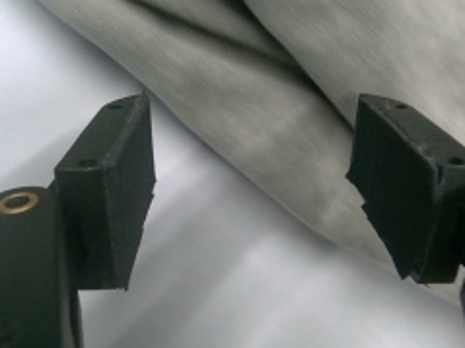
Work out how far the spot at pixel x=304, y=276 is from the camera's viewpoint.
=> I'd estimate 4.8 in.
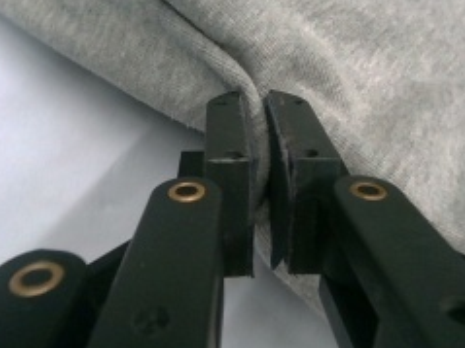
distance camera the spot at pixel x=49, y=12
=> Somewhere near 4.4 in.
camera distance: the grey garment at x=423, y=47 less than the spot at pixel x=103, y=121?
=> no
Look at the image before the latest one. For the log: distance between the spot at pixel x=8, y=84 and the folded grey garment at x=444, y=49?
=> Roughly 5.4 in.
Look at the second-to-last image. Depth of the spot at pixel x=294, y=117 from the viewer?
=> Its depth is about 4.6 in.
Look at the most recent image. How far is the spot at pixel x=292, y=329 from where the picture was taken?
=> I'd say 4.8 in.
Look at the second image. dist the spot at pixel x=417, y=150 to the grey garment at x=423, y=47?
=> Around 2.0 in.
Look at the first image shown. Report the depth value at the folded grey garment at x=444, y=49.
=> That's 5.4 in.
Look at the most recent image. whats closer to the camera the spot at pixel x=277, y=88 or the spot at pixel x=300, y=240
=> The nearer one is the spot at pixel x=300, y=240.
